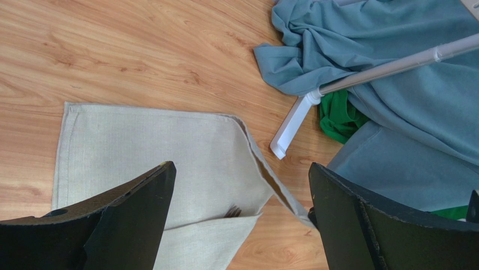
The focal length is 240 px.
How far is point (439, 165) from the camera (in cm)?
36.2
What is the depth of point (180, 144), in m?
0.389
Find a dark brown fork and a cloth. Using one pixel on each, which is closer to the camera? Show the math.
Dark brown fork: pixel (233, 213), depth ≈ 43.1 cm
Cloth: pixel (341, 119), depth ≈ 51.8 cm
Compare the depths: 43.1 < 51.8
Closer: dark brown fork
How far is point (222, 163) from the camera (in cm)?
42.8
